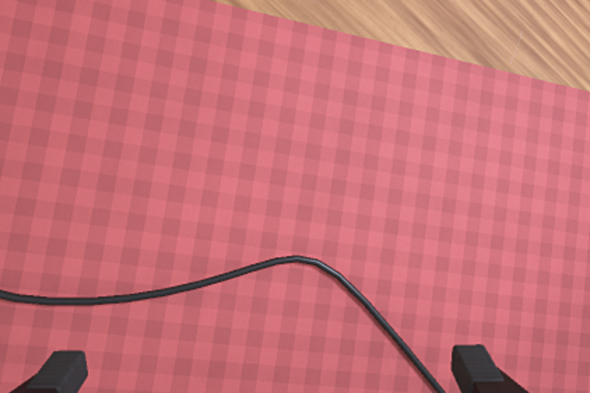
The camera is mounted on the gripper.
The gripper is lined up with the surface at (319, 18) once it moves 20 mm right and 96 mm up.
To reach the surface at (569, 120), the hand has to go right.
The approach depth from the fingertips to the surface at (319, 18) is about 178 mm.
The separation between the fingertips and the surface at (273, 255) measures 130 mm.
